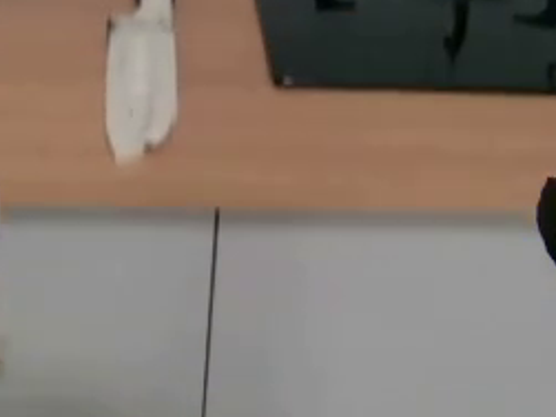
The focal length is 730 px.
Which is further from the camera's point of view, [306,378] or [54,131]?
[306,378]

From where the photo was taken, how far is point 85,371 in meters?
0.48

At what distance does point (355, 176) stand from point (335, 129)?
0.113ft

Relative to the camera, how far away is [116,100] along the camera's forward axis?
1.214 feet

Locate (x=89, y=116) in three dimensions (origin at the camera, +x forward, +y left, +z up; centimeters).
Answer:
(36.7, 9.7, 4.7)

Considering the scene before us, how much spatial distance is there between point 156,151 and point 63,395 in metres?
0.23

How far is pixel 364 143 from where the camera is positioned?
1.258 ft

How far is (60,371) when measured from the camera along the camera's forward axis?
476 mm

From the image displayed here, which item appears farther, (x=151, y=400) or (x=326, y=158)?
(x=151, y=400)

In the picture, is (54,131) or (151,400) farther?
(151,400)

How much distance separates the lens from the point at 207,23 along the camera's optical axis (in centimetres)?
44.5

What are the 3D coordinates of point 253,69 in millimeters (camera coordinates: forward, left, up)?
(416, 14, 79)

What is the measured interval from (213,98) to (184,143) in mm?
39

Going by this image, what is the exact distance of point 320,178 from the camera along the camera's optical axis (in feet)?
1.19

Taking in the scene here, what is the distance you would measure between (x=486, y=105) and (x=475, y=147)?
0.04 metres

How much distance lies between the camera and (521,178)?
383mm

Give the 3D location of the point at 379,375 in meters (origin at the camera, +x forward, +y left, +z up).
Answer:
(0.531, -0.073, -0.121)

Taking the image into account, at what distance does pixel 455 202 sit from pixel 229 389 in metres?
0.23

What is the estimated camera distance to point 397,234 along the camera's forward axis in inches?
16.03

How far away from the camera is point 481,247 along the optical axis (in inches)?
16.72

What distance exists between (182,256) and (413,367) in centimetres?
21.1
